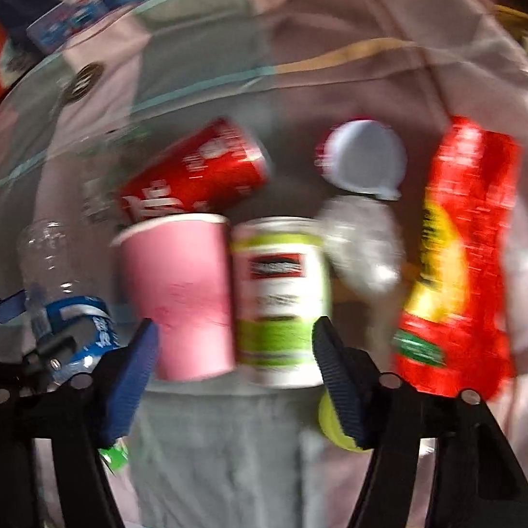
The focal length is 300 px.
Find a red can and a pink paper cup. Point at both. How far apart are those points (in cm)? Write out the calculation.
Red can: pixel (214, 168), depth ≈ 17.0 cm
Pink paper cup: pixel (173, 261), depth ≈ 15.0 cm
Gap across the image ≈ 5.7 cm
Depth gap = 17.0 - 15.0 = 2.0 cm
Straight-line distance = √(gap across the image² + depth gap²) = √(5.7² + 2.0²) = 6.0 cm
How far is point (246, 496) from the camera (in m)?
0.16
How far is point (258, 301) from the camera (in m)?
0.15
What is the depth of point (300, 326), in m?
0.14
